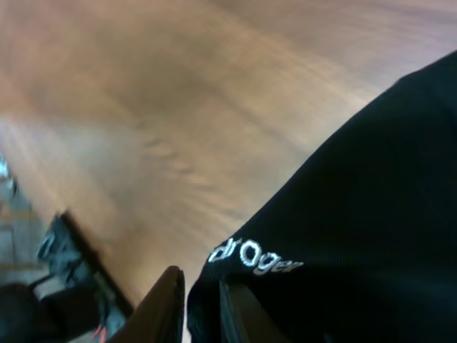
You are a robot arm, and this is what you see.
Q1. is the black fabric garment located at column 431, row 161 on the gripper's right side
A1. Yes

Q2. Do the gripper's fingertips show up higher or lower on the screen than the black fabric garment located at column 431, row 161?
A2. Lower

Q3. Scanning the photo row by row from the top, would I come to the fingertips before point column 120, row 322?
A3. Yes

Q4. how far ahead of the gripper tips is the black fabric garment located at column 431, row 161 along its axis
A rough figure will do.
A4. 0.14 m

